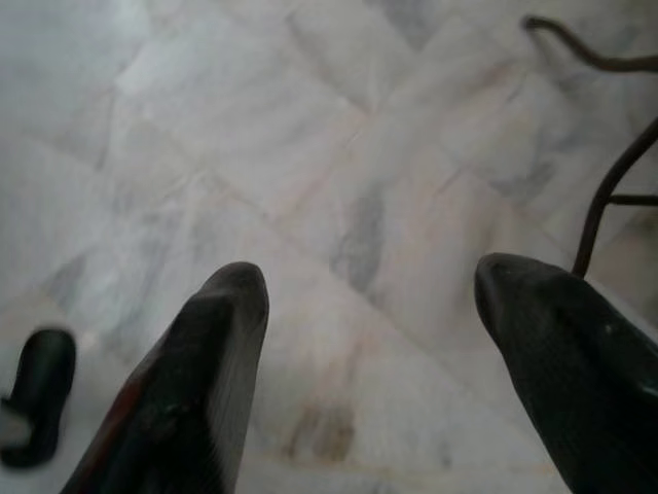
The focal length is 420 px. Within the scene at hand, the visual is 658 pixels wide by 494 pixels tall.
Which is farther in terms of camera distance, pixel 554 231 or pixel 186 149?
pixel 554 231

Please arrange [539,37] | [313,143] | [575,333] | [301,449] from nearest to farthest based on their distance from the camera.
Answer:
[575,333], [301,449], [313,143], [539,37]

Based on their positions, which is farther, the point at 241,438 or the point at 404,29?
the point at 404,29

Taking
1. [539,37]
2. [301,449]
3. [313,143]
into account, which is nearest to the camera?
[301,449]

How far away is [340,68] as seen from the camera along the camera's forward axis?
0.813 m

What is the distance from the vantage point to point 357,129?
2.584ft

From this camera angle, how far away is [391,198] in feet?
2.521

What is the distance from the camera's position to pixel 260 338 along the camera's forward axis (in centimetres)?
9.6

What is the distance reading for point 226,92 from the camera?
748mm

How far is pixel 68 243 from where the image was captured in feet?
2.132

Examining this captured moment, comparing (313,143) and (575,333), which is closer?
(575,333)

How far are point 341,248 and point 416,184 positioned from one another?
199 mm

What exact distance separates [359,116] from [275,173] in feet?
0.671

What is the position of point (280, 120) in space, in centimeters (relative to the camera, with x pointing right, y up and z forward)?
(-8.9, 22.2, 75.5)

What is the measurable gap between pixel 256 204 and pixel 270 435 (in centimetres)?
37.3

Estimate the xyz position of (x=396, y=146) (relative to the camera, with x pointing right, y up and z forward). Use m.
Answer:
(0.128, 0.185, 0.799)

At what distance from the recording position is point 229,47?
0.772 metres

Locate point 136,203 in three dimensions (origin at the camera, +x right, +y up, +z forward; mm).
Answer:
(-316, 65, 679)

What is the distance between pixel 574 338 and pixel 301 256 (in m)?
0.652

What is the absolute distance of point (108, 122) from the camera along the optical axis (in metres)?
0.699

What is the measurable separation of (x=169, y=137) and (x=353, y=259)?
379mm

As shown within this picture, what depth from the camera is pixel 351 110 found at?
79.5cm

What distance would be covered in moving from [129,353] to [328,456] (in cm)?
34.9
